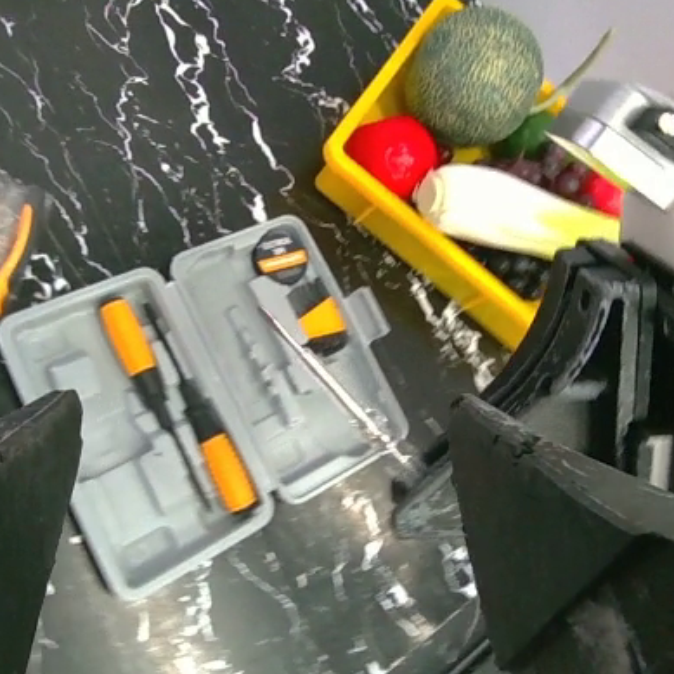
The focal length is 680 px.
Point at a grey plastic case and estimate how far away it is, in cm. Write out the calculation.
Location: (146, 524)
Endpoints: (168, 283), (272, 513)
Apparent size = √((272 - 168)² + (513 - 283)²) = 252 px
Real size ≈ 17.9 cm
Distance = focal length × real size / apparent size = 680 × 17.9 / 252 = 48.3 cm
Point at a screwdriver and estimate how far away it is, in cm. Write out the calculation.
Location: (125, 335)
Endpoints: (108, 300), (211, 504)
Apparent size = √((211 - 108)² + (504 - 300)²) = 229 px
Real size ≈ 15.8 cm
Distance = focal length × real size / apparent size = 680 × 15.8 / 229 = 46.9 cm
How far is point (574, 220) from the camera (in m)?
0.565
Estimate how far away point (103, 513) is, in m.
0.436
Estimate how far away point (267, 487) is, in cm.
47.6
